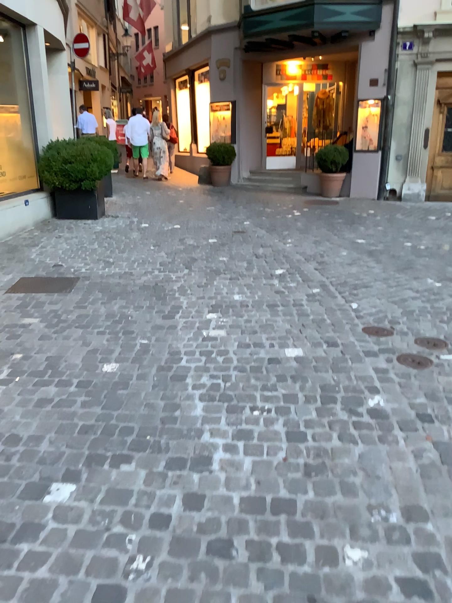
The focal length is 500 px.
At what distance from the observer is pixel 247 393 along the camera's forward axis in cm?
256

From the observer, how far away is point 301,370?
9.22 feet

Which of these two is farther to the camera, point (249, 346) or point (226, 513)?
point (249, 346)

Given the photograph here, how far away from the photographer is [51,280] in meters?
4.43

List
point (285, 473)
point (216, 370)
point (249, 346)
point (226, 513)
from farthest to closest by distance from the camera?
point (249, 346) → point (216, 370) → point (285, 473) → point (226, 513)

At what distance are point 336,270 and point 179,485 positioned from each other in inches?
132

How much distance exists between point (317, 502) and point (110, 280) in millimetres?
3121

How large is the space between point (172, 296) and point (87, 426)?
189 cm

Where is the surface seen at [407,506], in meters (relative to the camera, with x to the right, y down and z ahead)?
(0.65, 0.75, 1.77)

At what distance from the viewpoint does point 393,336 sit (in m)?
3.27

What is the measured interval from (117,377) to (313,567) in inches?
60.0

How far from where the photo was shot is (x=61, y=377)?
2.70 metres

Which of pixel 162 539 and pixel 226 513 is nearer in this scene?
pixel 162 539

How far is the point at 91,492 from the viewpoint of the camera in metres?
1.83

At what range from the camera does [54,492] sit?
1.82 m

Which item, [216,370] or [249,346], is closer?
[216,370]

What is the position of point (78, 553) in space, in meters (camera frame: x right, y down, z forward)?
(-0.46, 0.81, 1.56)

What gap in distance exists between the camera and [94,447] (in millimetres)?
2094

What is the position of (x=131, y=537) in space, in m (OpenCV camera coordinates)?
(-0.30, 0.79, 1.63)

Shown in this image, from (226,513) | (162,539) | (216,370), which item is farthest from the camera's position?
(216,370)

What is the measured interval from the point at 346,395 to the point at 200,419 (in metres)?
0.76

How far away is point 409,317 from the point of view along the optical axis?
361 cm

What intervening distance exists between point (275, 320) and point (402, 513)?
1922 mm
